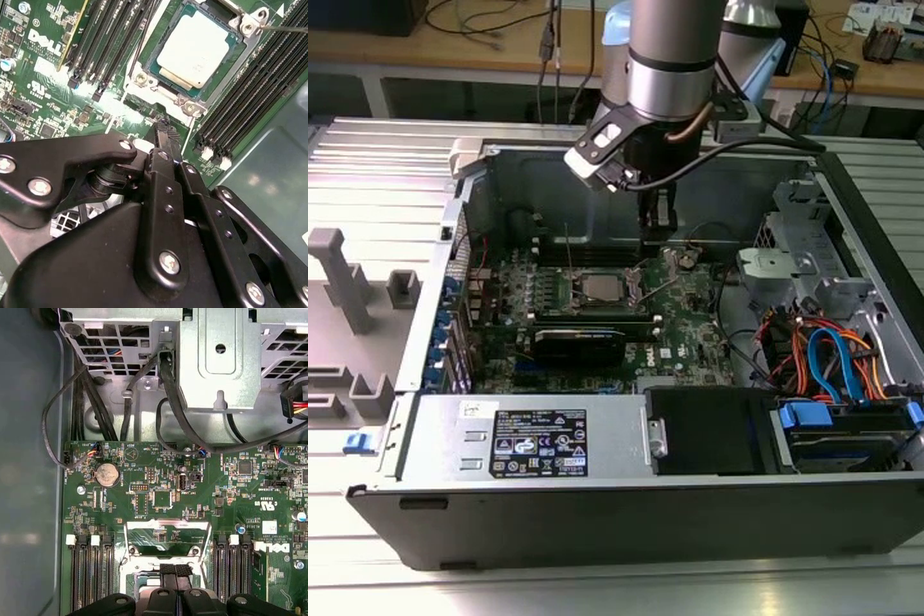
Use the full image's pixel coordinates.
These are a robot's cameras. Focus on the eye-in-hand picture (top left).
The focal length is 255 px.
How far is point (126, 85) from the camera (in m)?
0.207
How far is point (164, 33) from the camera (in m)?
0.185
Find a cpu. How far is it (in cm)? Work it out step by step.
Location: (198, 50)
Edges: (171, 33), (219, 63)
Size in pixels = sqrt((219 - 171)^2 + (63 - 33)^2) = 57 px
Real size: about 4.2 cm
Depth = focal length * real size / size in pixels = 255 * 4.2 / 57 = 18.8 cm
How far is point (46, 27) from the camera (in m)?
0.187
